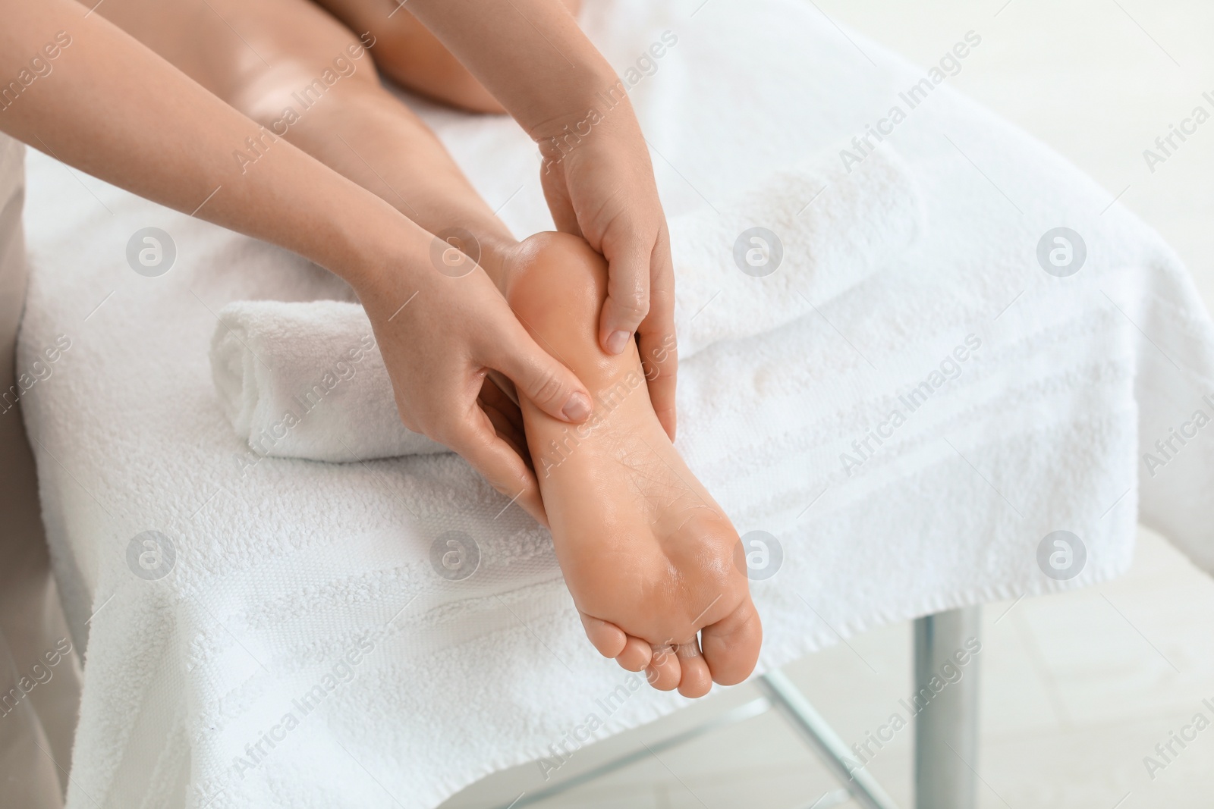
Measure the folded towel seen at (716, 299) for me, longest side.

37.0 cm

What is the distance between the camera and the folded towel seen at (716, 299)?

70.9 cm

